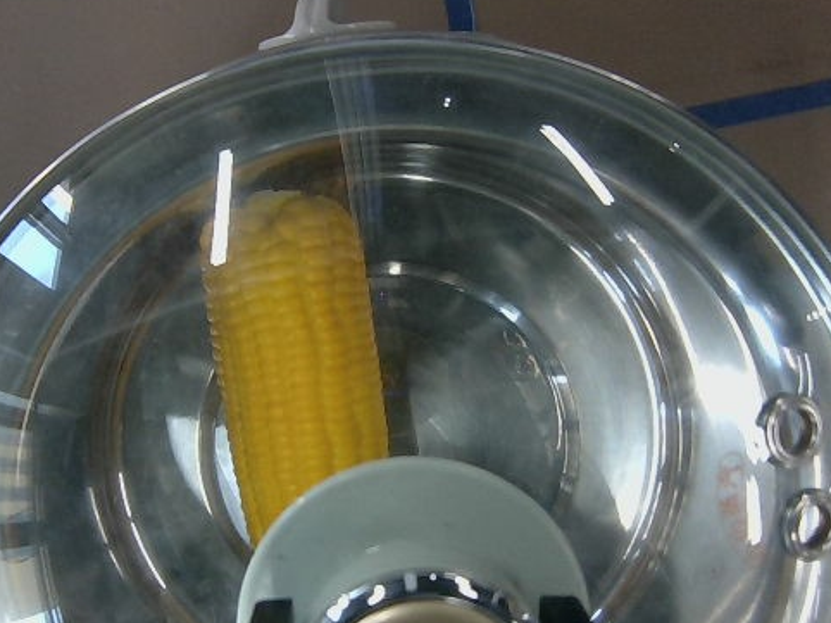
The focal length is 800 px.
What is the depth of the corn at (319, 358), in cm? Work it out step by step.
Physical size: about 4.8 cm
Edge pixels: (217, 373), (376, 350)
Size in the image = sqrt((376 - 217)^2 + (373 - 350)^2) = 161 px
Depth = focal length * physical size / size in the image = 800 * 4.8 / 161 = 23.9 cm
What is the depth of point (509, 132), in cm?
19.3
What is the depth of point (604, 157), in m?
0.190
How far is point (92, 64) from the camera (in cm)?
30.5
